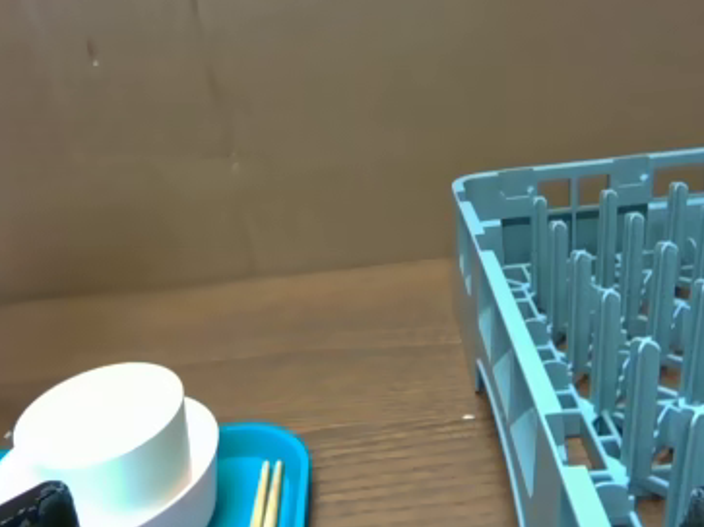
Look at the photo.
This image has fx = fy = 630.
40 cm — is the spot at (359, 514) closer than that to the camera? Yes.
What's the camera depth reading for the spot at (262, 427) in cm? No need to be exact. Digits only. 39
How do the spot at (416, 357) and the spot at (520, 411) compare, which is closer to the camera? spot at (520, 411)
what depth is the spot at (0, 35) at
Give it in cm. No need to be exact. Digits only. 56
